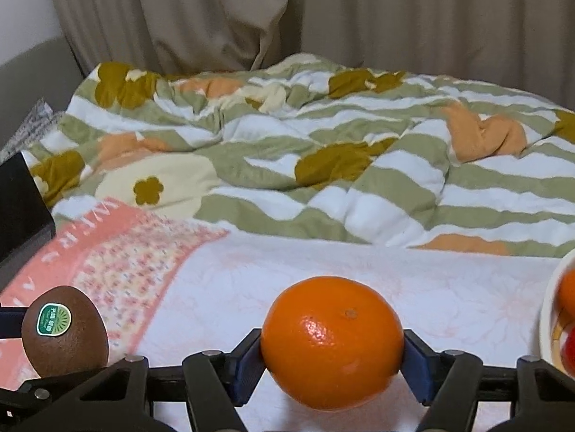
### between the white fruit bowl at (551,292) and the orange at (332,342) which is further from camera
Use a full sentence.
Out of the white fruit bowl at (551,292) and the orange at (332,342), the one further from the camera is the white fruit bowl.

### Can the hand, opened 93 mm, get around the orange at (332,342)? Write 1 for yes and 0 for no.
1

